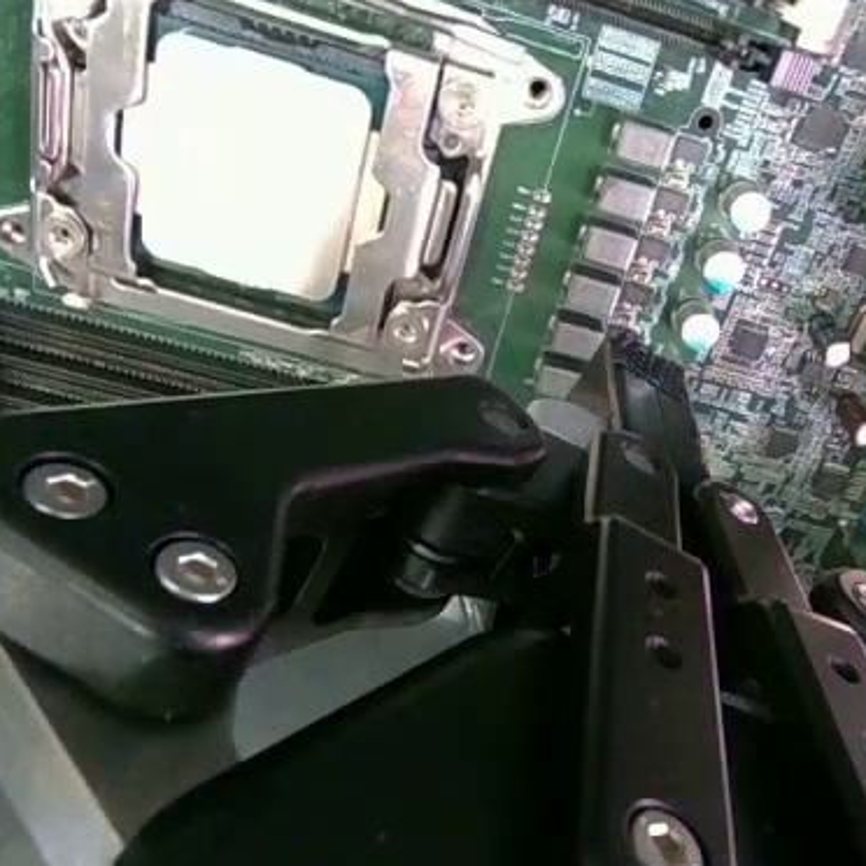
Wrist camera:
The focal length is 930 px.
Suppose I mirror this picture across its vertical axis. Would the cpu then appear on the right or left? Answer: right
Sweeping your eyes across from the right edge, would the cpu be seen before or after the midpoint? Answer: after
